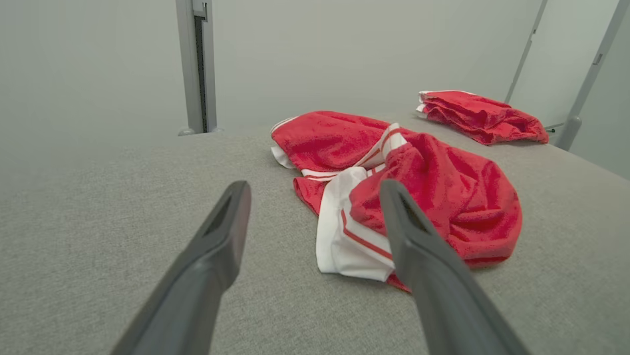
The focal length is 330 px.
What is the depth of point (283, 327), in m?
0.20
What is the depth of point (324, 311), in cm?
21.4
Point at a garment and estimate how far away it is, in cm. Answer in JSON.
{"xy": [485, 119], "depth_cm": 48.2}
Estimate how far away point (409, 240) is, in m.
0.08
